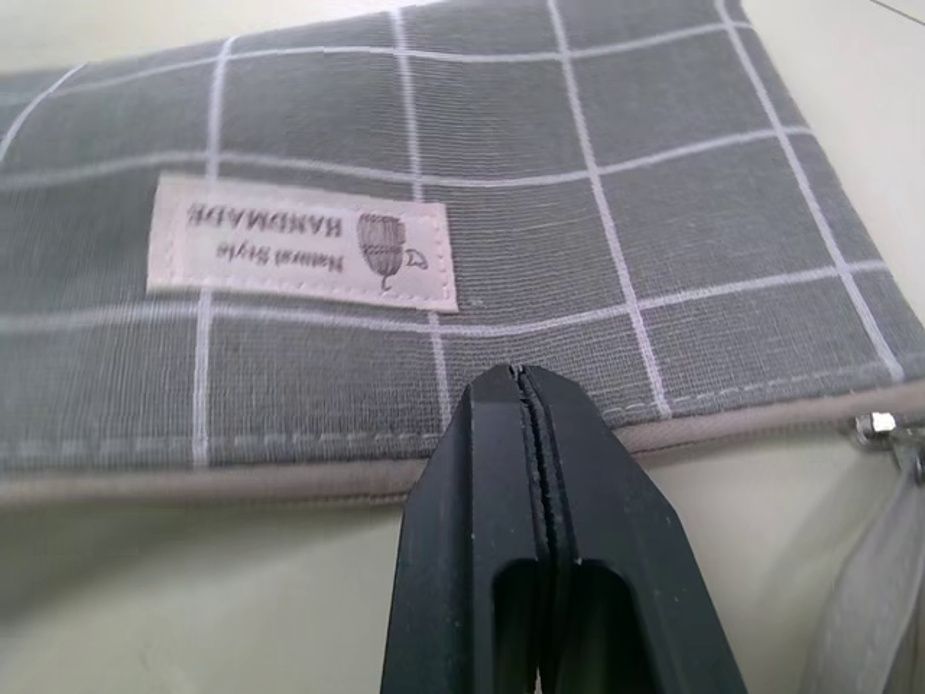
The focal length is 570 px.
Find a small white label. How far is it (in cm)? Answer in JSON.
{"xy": [297, 242], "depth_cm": 10.2}
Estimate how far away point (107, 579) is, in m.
0.090
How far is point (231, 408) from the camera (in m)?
0.087
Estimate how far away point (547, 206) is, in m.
0.112
